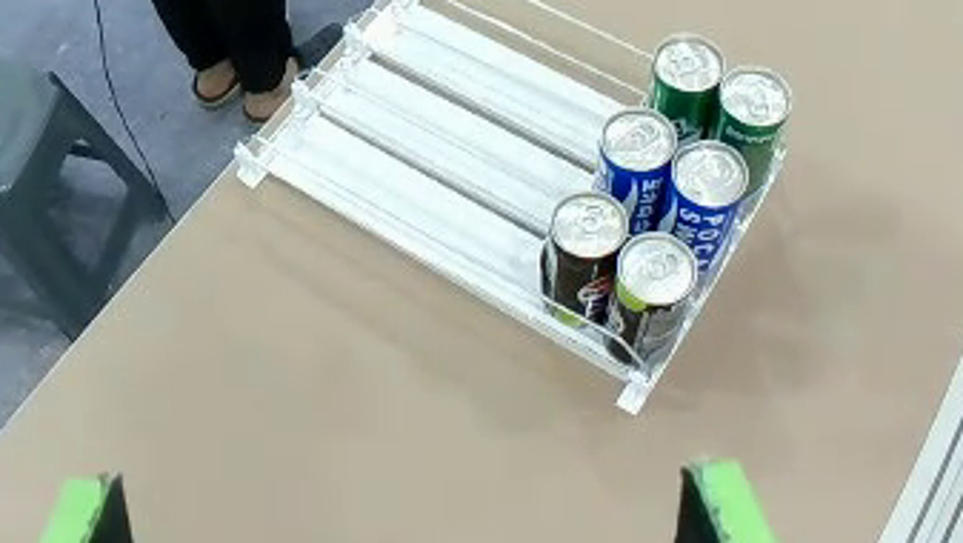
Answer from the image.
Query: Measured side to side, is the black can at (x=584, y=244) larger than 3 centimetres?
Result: yes
